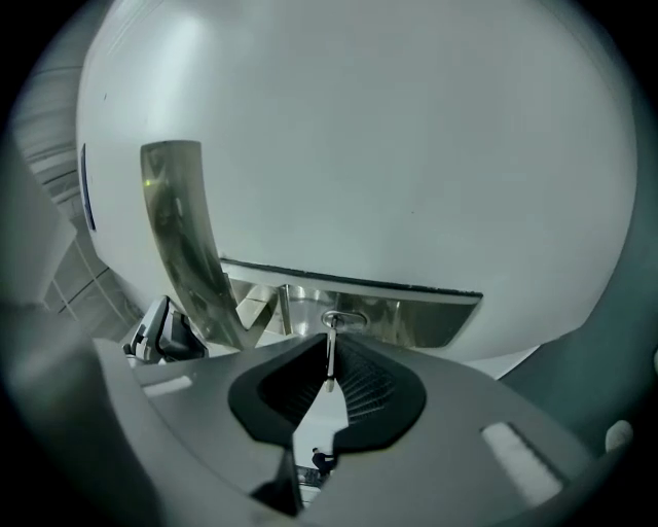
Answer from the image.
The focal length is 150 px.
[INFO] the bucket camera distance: not found
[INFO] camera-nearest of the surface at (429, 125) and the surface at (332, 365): the surface at (429, 125)
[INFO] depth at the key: 94 mm
